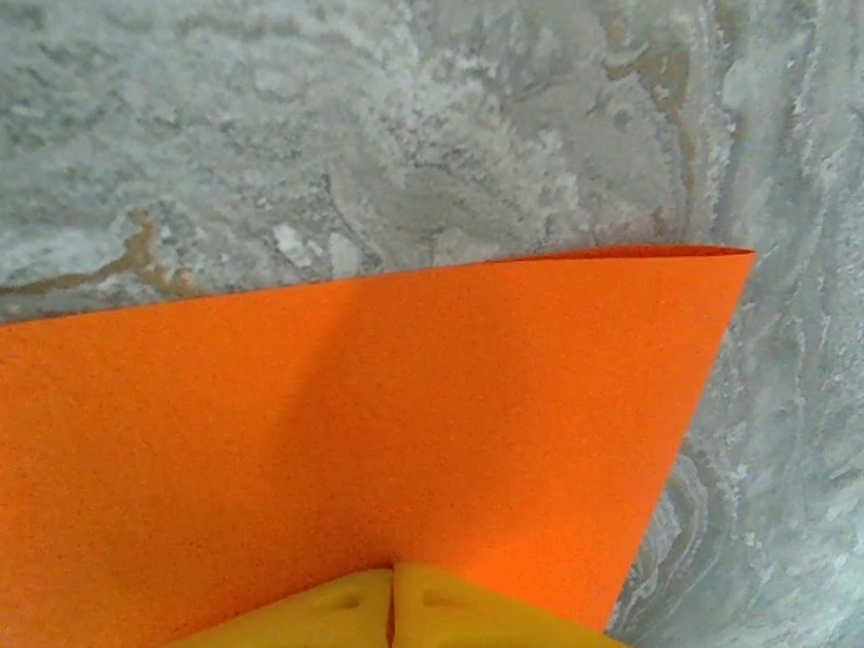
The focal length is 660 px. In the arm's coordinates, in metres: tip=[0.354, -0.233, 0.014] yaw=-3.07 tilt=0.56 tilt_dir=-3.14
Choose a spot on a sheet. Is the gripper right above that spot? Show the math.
Sheet: at (335, 439)
Where the gripper would land: (385, 601)
Gap right in the image ≈ -0.008 m
Gap up in the image ≈ 0.032 m
Image right, in the arm's axes = (cos(yaw), sin(yaw)) = (cos(-3.07), sin(-3.07)) = (-0.997, -0.072)
Image up, in the arm's axes = (-sin(yaw), cos(yaw)) = (0.072, -0.997)
Move = gap right × image right + gap up × image up = -0.008 × (-0.997, -0.072) + 0.032 × (0.072, -0.997) = (0.010, -0.031) m
Goal = tip + move = (0.354, -0.233) + (0.010, -0.031) = (0.364, -0.264) m
Length of the move = √(0.010² + (-0.031)²) = 0.033 m
Lined up (within 0.02 m)? 0.033 ≥ 0.02, so no
